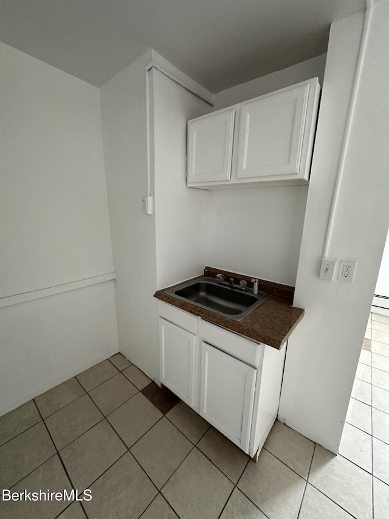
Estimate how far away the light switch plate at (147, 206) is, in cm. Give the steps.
Opposite edges: (147, 195), (147, 215)
Physical size ~ 13.5 cm
Apparent size = 215 - 195 = 20 px
Focal length ~ 210 px
Distance from the camera = focal length * physical size / apparent size = 210 * 13.5 / 20 = 141.8 cm
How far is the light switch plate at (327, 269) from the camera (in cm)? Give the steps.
Opposite edges: (330, 258), (326, 280)
Physical size ~ 12.8 cm
Apparent size = sqrt((330 - 326)**2 + (280 - 258)**2) = 22 px
Distance from the camera = focal length * physical size / apparent size = 210 * 12.8 / 22 = 122.2 cm
